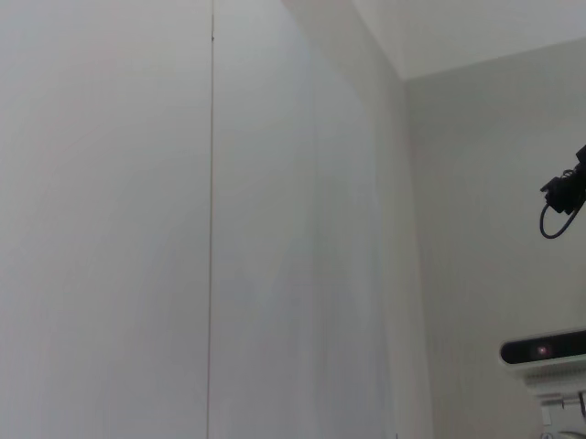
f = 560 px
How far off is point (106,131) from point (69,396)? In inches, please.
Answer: ~10.5 in
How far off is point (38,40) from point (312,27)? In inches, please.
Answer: ~29.1 in
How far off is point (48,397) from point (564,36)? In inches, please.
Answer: ~67.1 in
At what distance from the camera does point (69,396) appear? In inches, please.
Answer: Maybe 19.6 in.
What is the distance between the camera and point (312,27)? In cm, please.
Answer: That's 116.8 cm.
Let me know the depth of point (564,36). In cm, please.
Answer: That's 165.3 cm.
